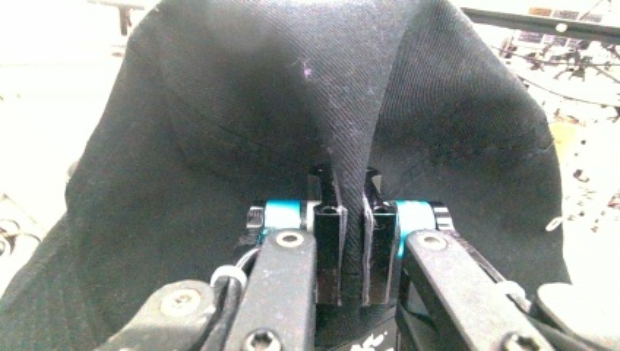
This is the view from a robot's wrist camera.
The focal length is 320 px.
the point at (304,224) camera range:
9 cm
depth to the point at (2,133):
122 cm
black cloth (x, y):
(350,110)
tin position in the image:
Can't see any tin
